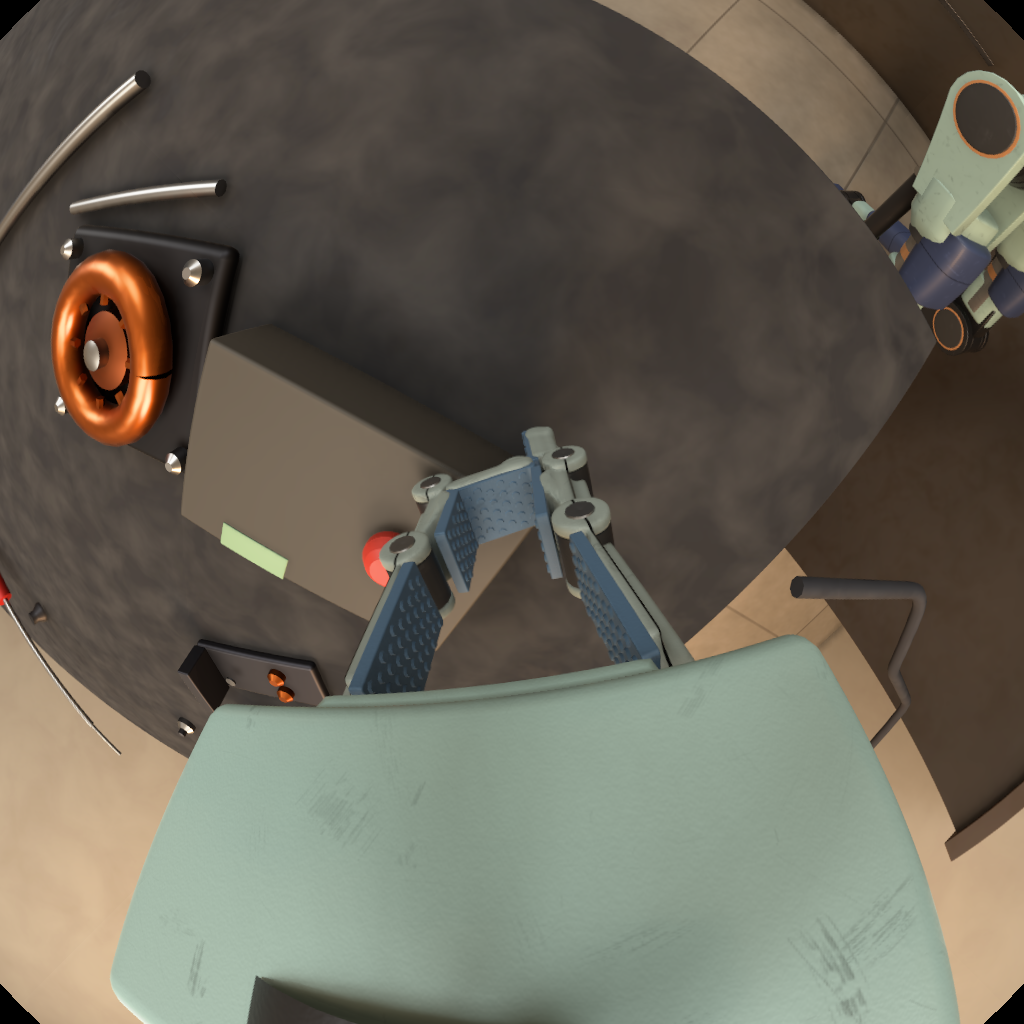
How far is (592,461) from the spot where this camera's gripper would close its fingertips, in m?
0.058

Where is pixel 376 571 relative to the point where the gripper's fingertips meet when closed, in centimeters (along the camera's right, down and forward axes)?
(-5.9, 3.9, -0.1)

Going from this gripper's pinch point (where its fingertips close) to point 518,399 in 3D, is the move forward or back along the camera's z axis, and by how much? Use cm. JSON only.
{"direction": "forward", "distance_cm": 2.6}

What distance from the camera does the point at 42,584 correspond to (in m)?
0.298

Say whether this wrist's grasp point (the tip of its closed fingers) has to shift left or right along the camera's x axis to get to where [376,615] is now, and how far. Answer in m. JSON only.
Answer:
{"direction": "left", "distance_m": 0.035}

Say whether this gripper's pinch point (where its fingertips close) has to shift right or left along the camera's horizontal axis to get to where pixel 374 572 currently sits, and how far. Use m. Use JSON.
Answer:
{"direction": "left", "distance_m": 0.060}

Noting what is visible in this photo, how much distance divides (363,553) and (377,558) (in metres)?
0.011

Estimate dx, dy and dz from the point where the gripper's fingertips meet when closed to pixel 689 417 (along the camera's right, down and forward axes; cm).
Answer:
(8.8, -3.4, 2.7)

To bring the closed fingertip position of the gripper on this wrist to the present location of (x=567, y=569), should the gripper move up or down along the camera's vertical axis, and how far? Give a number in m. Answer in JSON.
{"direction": "down", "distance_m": 0.030}

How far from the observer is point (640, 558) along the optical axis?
24.1 centimetres

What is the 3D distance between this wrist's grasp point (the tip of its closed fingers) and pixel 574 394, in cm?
5.5

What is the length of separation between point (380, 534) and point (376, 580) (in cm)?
2.0

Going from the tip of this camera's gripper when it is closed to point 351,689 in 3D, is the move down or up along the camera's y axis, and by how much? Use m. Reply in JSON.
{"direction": "down", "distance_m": 0.050}

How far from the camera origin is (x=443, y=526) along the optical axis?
125mm

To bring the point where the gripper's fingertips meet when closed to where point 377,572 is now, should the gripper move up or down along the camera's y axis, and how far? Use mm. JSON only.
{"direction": "down", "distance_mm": 40}

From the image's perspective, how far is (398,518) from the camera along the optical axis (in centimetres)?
17.1

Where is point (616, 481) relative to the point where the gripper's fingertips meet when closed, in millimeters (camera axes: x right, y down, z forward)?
(53, -2, 46)

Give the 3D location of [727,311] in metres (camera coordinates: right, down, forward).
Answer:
(0.104, -0.097, 0.168)

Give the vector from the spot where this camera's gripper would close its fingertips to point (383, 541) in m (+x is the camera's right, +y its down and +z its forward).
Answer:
(-0.055, 0.026, -0.002)
